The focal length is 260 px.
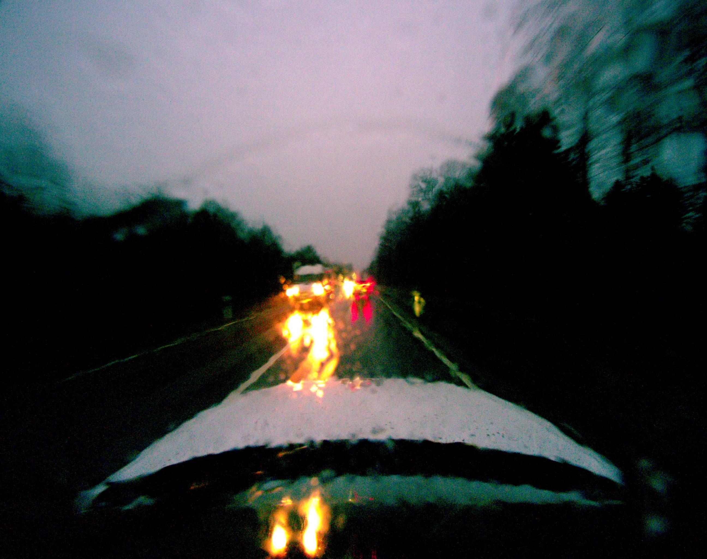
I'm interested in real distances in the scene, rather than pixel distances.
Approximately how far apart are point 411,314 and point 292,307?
8382 mm

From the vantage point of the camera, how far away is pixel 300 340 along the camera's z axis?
23.0ft

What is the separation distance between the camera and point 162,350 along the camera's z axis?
6.49m

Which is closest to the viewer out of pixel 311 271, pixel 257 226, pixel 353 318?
pixel 311 271

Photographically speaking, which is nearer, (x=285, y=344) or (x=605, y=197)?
(x=285, y=344)

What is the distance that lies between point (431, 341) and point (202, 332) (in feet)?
24.2

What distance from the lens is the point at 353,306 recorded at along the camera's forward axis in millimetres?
21371

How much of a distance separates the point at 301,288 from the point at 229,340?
6381 millimetres

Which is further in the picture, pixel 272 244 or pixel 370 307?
pixel 272 244

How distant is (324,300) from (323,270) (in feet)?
7.85

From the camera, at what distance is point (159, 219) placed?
17220mm

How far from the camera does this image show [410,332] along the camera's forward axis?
8.03m

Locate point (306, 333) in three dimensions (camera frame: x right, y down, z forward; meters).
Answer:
(-1.56, 1.65, 8.00)

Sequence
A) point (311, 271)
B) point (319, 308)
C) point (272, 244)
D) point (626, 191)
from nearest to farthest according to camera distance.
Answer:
1. point (626, 191)
2. point (319, 308)
3. point (311, 271)
4. point (272, 244)

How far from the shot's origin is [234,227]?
23.2 meters

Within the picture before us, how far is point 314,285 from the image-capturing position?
57.0 ft

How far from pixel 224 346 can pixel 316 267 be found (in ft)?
28.9

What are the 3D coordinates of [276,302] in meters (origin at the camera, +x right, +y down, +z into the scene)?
(-6.07, 1.78, 19.49)

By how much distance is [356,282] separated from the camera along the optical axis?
21429 mm

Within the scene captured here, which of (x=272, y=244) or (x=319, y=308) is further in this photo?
(x=272, y=244)

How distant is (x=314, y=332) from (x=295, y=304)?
277cm

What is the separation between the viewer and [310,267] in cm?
1891

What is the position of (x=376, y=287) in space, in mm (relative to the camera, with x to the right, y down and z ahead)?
(1447, 736, 21405)
